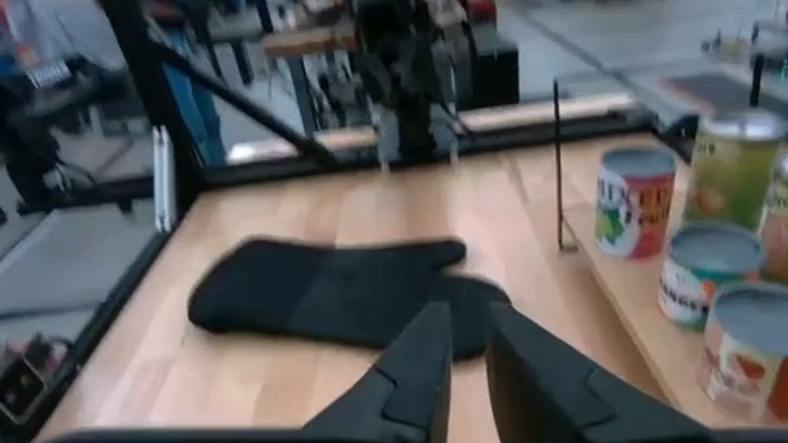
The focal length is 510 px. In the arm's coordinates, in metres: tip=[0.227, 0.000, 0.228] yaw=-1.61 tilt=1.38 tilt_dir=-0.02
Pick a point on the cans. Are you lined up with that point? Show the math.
Cans: at (737, 262)
Going straight down, the gripper lands: below the image
Offset right in the image ≈ 0.188 m
Offset up in the image ≈ 0.207 m
Image right, in the arm's axes = (cos(yaw), sin(yaw)) = (cos(-1.61), sin(-1.61)) = (-0.039, -0.999)
Image up, in the arm's axes = (-sin(yaw), cos(yaw)) = (0.999, -0.039)
Move = offset right · image right + offset up · image up = 0.188 · (-0.039, -0.999) + 0.207 · (0.999, -0.039) = (0.199, -0.196) m
New position = tip + move = (0.227, 0.000) + (0.199, -0.196) = (0.426, -0.196) m
Distance to move = √(0.199² + (-0.196)²) = 0.279 m
Lined up (within 0.02 m)? 0.279 ≥ 0.02, so no
